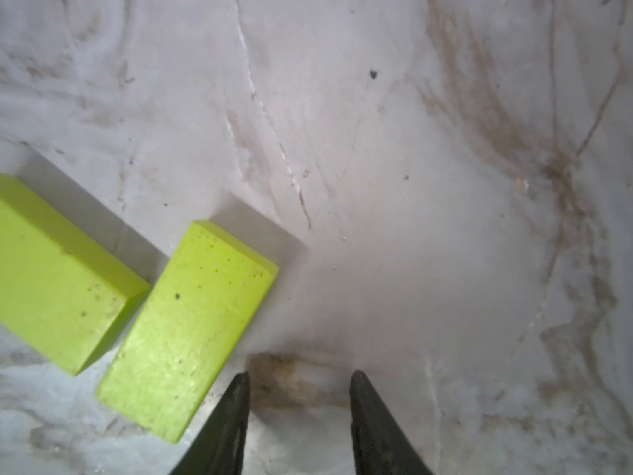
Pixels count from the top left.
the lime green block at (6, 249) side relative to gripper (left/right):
left
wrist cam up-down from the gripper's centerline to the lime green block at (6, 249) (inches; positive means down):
-1.9
